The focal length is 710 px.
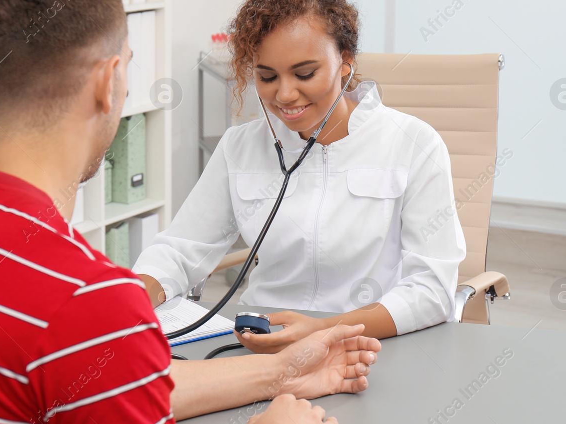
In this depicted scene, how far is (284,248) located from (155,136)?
1.25 metres

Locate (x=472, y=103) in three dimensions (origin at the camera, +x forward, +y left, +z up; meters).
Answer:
(1.87, -0.50, 0.29)

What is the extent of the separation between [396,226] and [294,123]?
29cm

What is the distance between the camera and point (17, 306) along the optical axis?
0.57 m

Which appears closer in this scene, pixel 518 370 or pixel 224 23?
pixel 518 370

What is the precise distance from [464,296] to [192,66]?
2.00 metres

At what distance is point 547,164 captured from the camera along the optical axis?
3.28m

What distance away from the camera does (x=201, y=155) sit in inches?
127

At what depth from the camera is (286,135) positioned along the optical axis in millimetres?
1517

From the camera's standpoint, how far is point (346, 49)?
146cm

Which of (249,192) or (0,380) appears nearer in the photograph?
(0,380)

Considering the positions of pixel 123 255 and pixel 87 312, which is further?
pixel 123 255

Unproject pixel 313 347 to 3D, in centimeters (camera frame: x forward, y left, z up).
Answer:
(102, -4, -19)

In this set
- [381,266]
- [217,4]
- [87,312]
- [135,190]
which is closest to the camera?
[87,312]

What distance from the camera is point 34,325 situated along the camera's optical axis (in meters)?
0.57

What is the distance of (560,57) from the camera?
10.2 feet

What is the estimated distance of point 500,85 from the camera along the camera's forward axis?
128 inches

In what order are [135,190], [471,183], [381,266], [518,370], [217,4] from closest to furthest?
[518,370], [381,266], [471,183], [135,190], [217,4]

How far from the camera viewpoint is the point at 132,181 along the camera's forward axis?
8.20ft

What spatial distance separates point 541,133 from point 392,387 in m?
2.51

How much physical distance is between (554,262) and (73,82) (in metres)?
2.98

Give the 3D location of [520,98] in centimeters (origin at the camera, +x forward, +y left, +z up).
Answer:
(323, -107, 51)

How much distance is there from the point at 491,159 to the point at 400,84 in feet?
1.02
